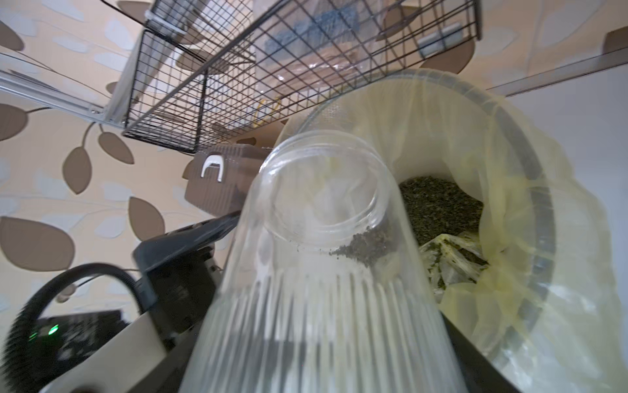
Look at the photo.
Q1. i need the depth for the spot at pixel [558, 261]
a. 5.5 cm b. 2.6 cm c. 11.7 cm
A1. c.

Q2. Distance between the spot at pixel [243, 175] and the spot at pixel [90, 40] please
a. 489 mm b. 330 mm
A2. b.

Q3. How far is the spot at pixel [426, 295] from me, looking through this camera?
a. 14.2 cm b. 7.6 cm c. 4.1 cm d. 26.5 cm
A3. b.

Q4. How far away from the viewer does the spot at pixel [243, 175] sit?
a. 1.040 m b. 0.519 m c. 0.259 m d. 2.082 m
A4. b.

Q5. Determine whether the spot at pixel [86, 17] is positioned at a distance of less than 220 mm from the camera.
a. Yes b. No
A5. b.

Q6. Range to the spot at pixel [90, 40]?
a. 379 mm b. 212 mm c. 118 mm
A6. a.

